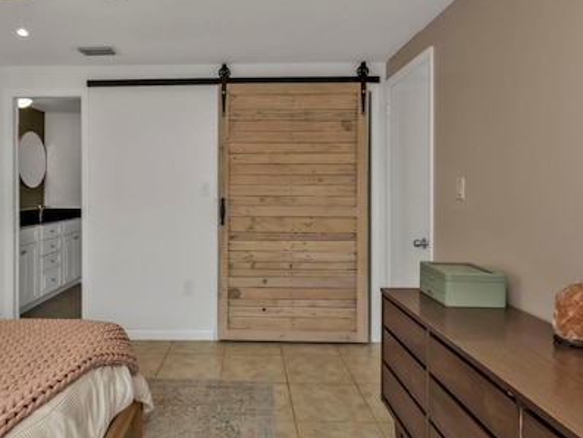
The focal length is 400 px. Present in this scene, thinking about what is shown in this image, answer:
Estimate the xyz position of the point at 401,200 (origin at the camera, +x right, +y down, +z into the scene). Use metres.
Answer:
(0.84, -0.16, 3.31)

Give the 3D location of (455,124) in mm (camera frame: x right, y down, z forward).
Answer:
(879, -529, 2313)

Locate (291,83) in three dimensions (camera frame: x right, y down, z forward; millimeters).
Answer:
(-13, -1156, 3342)

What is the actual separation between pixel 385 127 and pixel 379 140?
0.12 meters

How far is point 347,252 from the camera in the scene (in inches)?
138

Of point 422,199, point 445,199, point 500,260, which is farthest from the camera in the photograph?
point 422,199

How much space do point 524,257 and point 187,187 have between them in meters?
2.45

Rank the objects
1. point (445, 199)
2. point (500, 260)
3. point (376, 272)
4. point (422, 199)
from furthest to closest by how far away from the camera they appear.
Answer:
point (376, 272) → point (422, 199) → point (445, 199) → point (500, 260)

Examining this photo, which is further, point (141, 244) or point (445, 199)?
point (141, 244)

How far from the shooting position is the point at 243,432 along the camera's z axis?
224 cm

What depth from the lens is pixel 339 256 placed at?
351cm

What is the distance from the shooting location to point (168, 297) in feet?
11.3

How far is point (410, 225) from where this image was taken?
3.17 metres

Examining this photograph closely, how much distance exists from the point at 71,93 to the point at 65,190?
2.26 meters

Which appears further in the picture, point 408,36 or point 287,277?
point 287,277

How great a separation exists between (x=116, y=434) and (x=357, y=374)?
1.81 meters

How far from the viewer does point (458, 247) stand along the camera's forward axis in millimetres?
2328

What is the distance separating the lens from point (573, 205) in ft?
5.15

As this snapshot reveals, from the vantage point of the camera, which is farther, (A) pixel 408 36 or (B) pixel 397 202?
(B) pixel 397 202

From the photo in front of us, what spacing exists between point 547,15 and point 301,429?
2256 millimetres

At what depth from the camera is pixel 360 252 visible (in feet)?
11.5

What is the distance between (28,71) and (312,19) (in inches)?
99.2

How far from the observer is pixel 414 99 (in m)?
3.03
